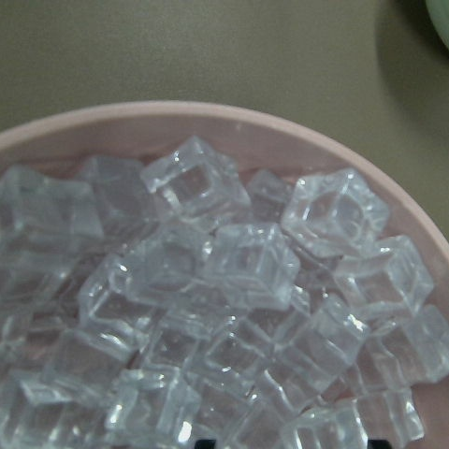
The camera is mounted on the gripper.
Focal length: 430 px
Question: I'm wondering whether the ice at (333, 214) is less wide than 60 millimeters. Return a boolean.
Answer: True

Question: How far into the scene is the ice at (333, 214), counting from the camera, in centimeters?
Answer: Maybe 13.3 centimeters.

